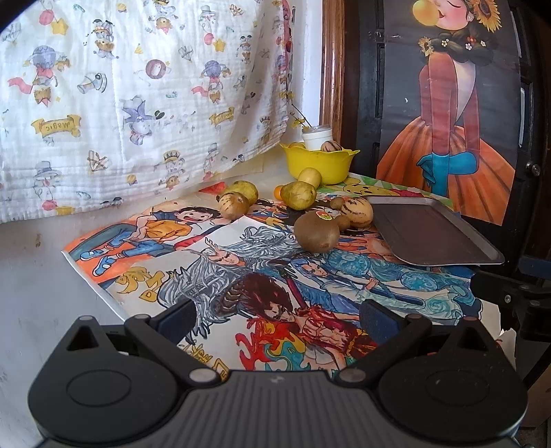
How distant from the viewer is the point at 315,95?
740mm

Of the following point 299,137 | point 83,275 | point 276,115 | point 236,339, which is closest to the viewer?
point 236,339

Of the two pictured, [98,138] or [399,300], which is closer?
[399,300]

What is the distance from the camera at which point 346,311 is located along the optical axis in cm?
22.1

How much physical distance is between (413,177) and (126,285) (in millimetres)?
994

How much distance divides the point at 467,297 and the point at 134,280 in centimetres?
34.5

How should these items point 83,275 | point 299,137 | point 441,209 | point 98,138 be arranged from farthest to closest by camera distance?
point 299,137 > point 441,209 > point 98,138 > point 83,275

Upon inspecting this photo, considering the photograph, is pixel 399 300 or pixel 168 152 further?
pixel 168 152

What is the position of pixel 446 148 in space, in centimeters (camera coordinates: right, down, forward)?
(64.1, -34.6, 77.0)

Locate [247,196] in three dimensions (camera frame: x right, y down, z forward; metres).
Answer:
(-0.053, -0.075, 0.439)

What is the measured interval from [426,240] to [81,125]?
53.9 centimetres

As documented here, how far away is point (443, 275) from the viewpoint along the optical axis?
0.268 m

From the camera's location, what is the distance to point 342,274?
0.278m

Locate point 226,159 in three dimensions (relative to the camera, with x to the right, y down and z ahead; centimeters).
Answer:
(-10.9, -16.9, 52.1)

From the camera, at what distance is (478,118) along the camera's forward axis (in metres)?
0.656

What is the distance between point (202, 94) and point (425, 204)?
20.51 inches

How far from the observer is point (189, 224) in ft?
1.261

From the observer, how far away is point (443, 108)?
71.5 cm

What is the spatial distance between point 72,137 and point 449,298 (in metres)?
0.487

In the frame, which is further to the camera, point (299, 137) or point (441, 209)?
point (299, 137)

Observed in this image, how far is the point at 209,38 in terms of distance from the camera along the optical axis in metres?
0.346

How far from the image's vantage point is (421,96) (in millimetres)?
739

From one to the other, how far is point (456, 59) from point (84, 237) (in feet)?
3.985
